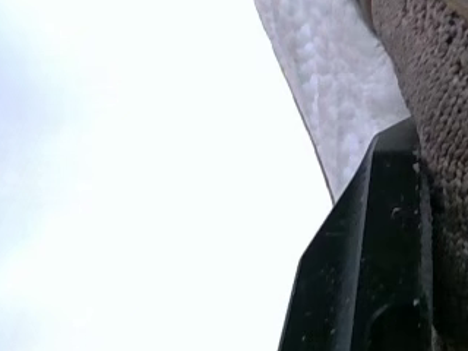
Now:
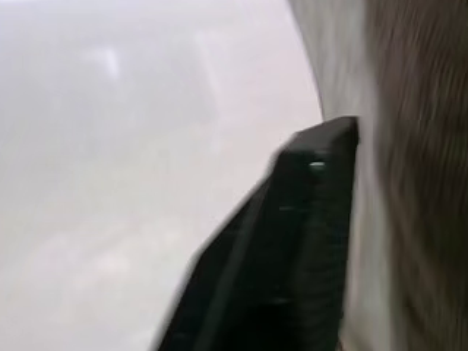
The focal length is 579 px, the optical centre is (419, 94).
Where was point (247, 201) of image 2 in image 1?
on the gripper
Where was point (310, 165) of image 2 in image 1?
on the gripper
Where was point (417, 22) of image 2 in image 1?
moved
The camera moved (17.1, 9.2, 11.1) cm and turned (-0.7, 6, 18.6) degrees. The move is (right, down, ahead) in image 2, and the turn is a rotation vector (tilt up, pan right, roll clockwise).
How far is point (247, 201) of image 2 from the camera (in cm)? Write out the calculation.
Match in image 1: it moves with the camera, so can't triangulate
Estimated depth ≈ 7.8 cm
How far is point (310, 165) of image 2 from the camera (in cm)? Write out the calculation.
Match in image 1: it moves with the camera, so can't triangulate
Estimated depth ≈ 8.0 cm
